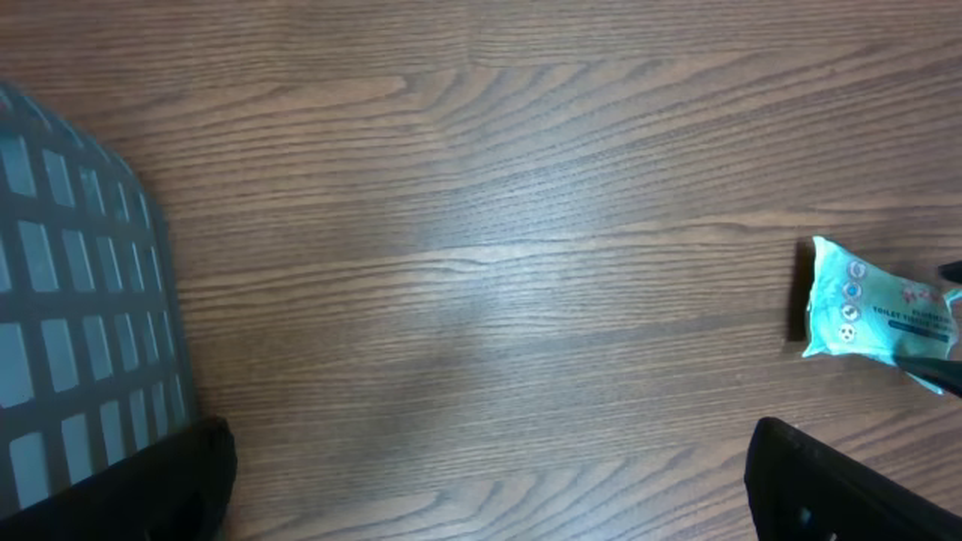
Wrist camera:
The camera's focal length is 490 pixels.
**Tell me the gap between the fingertips and the green packet. Answer in cm.**
around 37.1 cm

**What lateral correction lines the TCP up with the grey basket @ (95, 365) (cm)?**
15.8 cm left

**Moving forward 20 cm along where it's aimed, does the hand stay short of the grey basket?**
no

